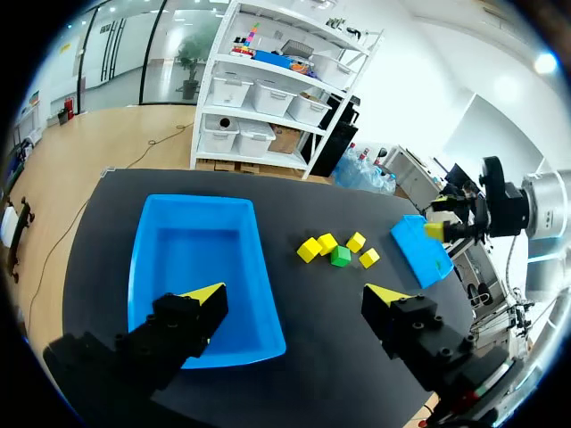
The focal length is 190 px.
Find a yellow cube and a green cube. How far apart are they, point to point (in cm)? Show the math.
Yellow cube: at (310, 249), depth ≈ 33.1 cm
Green cube: at (340, 254), depth ≈ 35.4 cm
Difference across the image ≈ 6.4 cm
Depth difference = 35.4 - 33.1 = 2.3 cm
Straight-line distance = √(difference across the image² + depth difference²) = √(6.4² + 2.3²) = 6.8 cm
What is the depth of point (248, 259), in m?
0.263
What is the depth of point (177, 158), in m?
1.354
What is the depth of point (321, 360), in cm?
22.5
